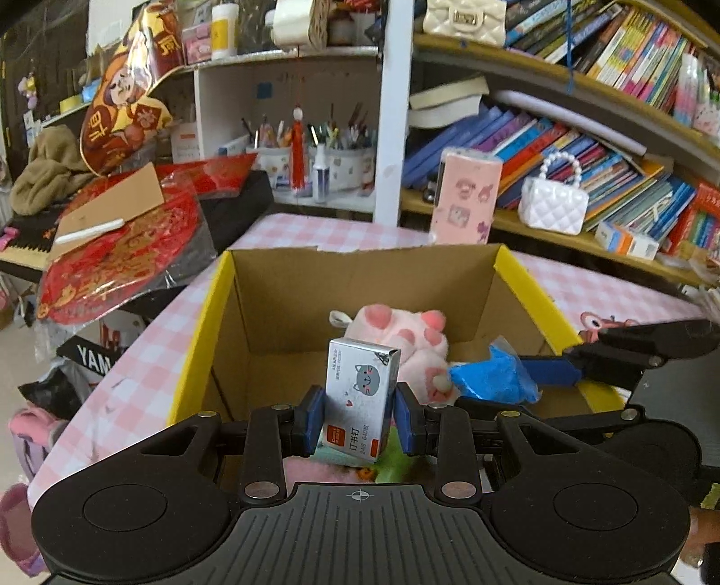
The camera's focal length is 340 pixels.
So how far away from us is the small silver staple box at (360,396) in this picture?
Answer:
135 millimetres
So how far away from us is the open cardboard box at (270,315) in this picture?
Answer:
287 millimetres
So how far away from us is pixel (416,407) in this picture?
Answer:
110 millimetres
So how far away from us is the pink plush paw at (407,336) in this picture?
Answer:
246 millimetres
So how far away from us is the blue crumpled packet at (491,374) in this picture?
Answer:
185 millimetres
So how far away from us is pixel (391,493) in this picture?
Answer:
60 millimetres
